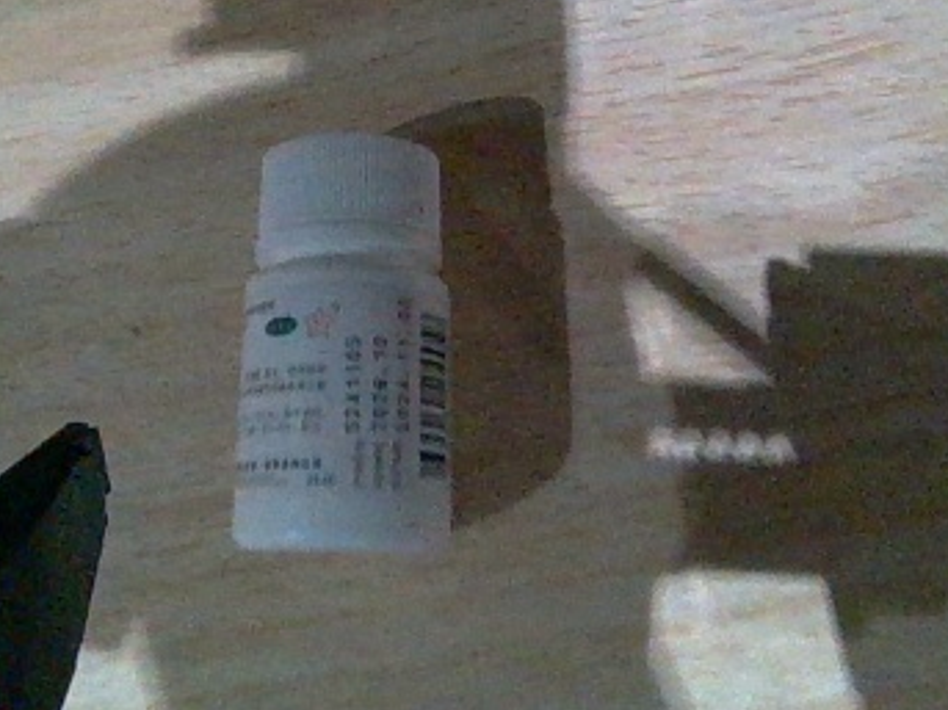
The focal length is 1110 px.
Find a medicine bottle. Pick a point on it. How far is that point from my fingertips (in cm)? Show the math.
Where the fingertips would meet: at (542, 467), depth ≈ 10.0 cm
Medicine bottle: at (341, 454), depth ≈ 14.6 cm
Ahead = object depth − fingertip depth = 14.6 − 10.0 = 4.6 cm
Right of the fingertips ≈ -2.3 cm
Down from the fingertips ≈ 0.8 cm
Total distance = √(ahead² + right² + down²) = √(4.6² + (-2.3)² + 0.8²) = 5.2 cm
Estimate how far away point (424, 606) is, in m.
0.17
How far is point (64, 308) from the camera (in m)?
0.19
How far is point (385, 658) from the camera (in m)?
0.17
